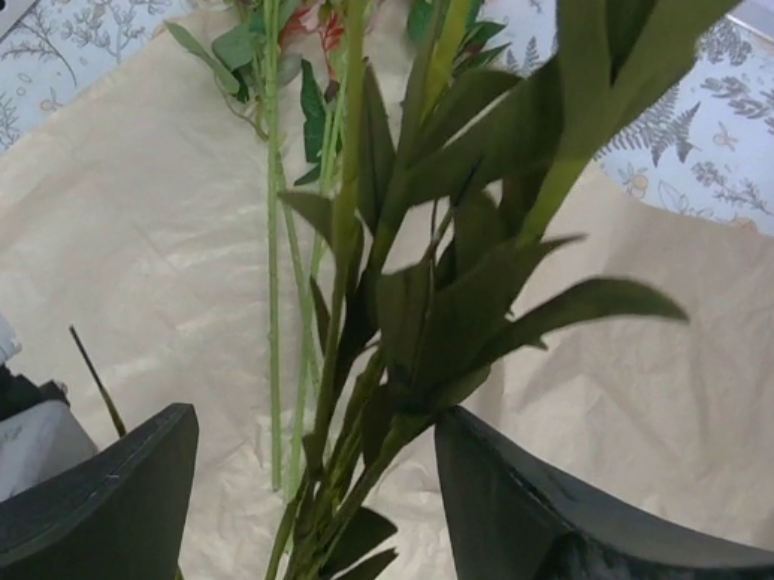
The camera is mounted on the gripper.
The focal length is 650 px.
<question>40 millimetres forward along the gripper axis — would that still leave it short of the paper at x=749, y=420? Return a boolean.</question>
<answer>true</answer>
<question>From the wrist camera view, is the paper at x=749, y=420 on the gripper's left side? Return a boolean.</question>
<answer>false</answer>
